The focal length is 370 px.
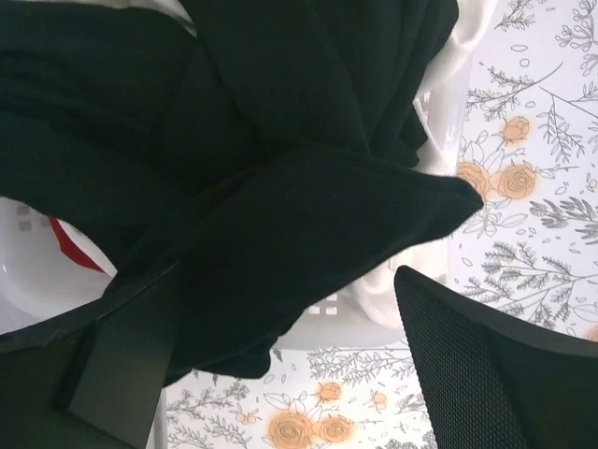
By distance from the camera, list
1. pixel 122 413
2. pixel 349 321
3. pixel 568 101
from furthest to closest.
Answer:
pixel 568 101 > pixel 349 321 > pixel 122 413

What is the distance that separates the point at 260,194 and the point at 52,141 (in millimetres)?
91

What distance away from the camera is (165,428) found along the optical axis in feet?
1.146

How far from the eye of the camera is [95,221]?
150mm

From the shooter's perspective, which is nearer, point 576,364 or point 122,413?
point 576,364

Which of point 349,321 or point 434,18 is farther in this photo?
point 349,321

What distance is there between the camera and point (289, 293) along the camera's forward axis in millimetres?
148

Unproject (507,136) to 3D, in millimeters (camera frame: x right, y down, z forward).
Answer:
(163, -69, 274)

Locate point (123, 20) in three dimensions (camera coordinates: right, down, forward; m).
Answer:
(-0.068, -0.084, 0.146)

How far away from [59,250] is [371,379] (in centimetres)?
26.6

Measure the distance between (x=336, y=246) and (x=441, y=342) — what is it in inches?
2.17

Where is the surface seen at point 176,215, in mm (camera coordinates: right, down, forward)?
(-46, -5, 146)

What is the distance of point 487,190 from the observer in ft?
0.927

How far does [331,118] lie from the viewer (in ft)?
0.461

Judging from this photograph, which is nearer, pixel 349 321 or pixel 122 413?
pixel 122 413

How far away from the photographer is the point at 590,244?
285mm

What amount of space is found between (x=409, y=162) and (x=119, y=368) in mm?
145

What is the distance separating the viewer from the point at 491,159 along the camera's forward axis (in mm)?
278

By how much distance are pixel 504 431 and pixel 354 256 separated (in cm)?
7.9

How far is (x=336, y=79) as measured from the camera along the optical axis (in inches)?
5.32

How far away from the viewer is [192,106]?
0.146 metres

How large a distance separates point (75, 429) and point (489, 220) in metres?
0.296

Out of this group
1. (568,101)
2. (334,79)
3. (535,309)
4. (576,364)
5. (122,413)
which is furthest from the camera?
(535,309)
